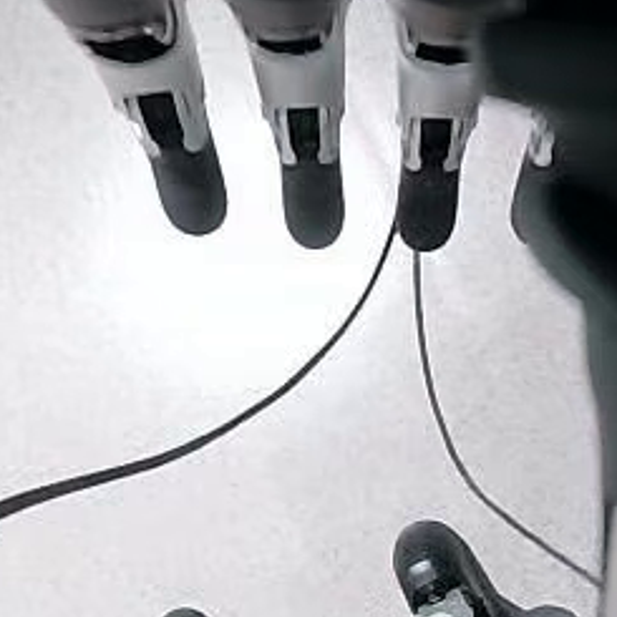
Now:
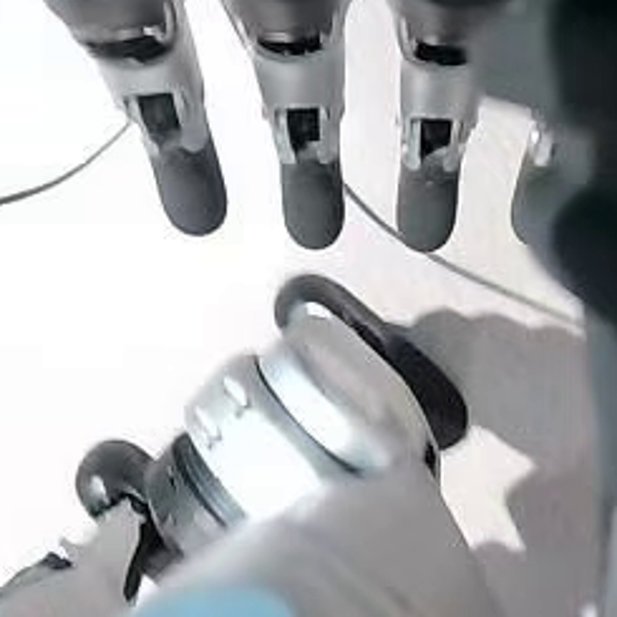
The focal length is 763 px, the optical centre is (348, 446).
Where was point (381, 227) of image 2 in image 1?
[533, 513]
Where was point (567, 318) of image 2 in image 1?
out of view
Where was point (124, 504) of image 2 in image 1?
out of view
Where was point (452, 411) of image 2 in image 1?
out of view
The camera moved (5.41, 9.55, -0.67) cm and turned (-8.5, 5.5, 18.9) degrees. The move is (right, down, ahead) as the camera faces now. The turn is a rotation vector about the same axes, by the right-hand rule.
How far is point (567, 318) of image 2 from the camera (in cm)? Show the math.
Match in image 1: out of view, so can't triangulate
Depth ~ 59.5 cm
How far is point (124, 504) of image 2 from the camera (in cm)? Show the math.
Match in image 1: out of view, so can't triangulate
Depth ~ 61.5 cm
